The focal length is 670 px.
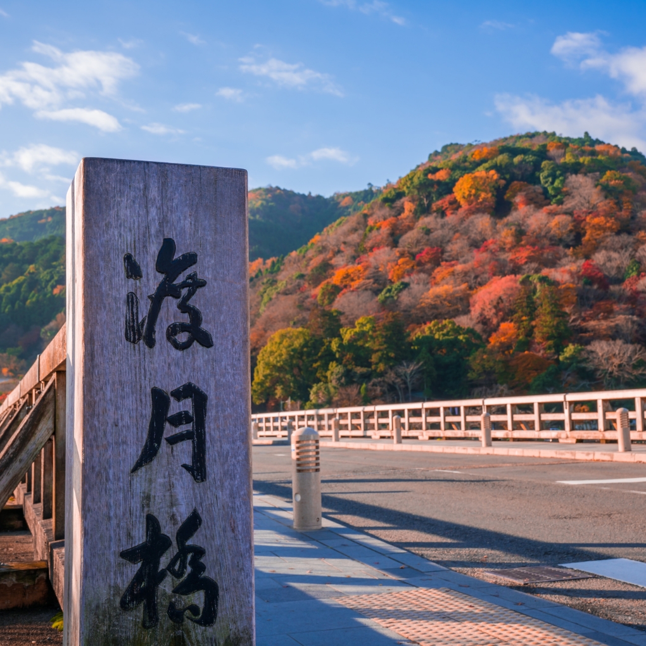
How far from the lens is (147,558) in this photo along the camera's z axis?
215 cm

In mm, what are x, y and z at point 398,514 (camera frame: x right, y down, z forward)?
(872, 2225, 7727)

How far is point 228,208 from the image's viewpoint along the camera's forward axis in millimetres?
2350

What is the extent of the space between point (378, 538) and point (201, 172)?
492 centimetres

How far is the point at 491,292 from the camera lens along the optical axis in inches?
1693

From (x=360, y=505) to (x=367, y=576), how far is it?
13.3 ft

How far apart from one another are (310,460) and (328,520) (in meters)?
0.95

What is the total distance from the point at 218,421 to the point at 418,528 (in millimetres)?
5110

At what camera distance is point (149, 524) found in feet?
7.09

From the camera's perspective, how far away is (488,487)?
956 centimetres

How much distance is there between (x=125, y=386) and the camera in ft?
7.17

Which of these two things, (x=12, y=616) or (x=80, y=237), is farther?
(x=12, y=616)

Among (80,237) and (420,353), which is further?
(420,353)

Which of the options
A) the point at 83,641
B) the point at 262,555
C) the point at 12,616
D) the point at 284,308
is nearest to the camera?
the point at 83,641

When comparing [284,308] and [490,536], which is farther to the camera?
[284,308]

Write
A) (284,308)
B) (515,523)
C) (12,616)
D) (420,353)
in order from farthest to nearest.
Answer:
1. (284,308)
2. (420,353)
3. (515,523)
4. (12,616)

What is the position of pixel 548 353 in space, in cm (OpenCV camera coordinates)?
(1295, 173, 3816)

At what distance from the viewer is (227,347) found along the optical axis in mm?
2293

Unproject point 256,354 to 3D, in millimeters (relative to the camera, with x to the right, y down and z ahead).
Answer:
(-5386, 2578, 53625)

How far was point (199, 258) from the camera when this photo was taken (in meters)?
2.31

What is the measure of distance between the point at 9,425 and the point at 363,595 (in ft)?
9.45

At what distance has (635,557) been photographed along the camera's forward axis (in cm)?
516

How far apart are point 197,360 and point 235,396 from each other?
0.58 ft
